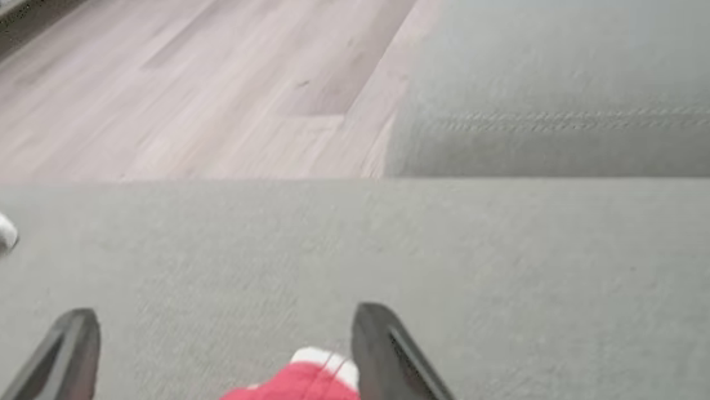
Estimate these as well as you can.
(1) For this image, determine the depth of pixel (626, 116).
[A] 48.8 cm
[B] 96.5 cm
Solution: [A] 48.8 cm
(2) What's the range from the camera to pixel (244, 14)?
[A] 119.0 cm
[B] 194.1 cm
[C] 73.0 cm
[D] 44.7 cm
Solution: [B] 194.1 cm
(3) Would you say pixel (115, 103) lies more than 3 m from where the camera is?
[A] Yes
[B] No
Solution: [B] No
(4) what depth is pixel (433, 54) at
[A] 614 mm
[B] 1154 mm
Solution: [A] 614 mm
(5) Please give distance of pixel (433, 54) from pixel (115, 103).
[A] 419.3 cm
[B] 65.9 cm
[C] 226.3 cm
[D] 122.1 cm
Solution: [D] 122.1 cm
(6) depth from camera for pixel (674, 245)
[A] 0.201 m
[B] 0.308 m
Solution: [B] 0.308 m
